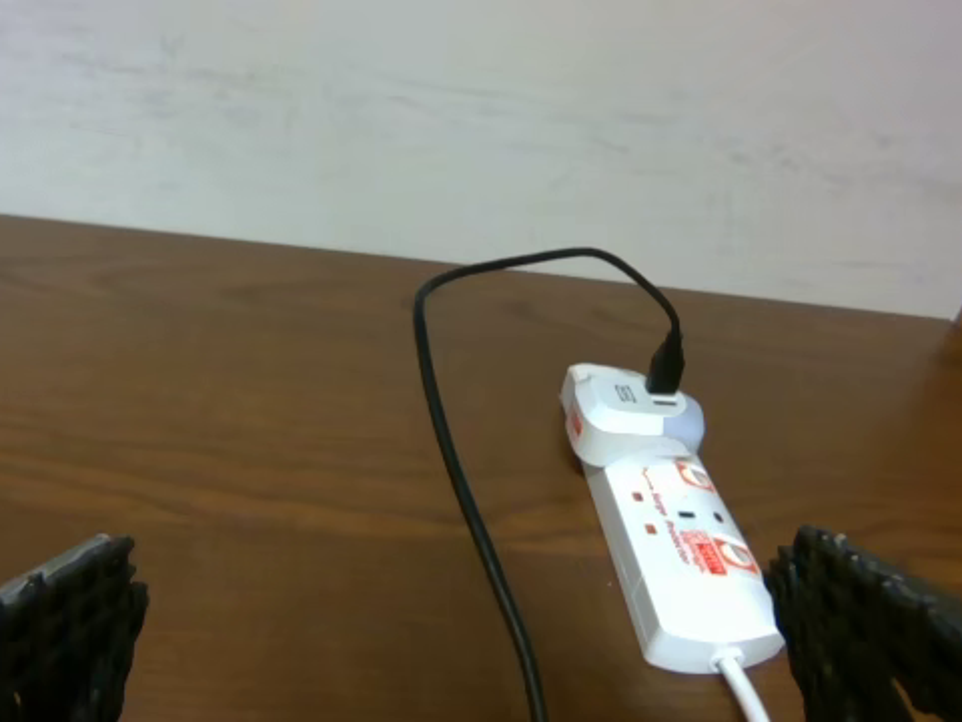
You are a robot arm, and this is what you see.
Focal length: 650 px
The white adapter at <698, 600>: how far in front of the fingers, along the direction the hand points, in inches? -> Roughly 5.6 inches.
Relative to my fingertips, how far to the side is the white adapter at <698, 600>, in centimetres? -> I'd say 11.2 centimetres to the right.
